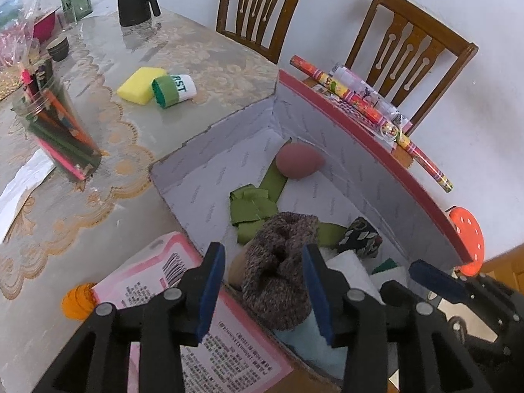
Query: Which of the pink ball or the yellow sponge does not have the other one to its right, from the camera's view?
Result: The pink ball.
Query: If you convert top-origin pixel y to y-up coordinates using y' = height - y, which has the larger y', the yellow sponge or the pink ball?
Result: The yellow sponge.
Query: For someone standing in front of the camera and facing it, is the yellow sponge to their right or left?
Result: Right.
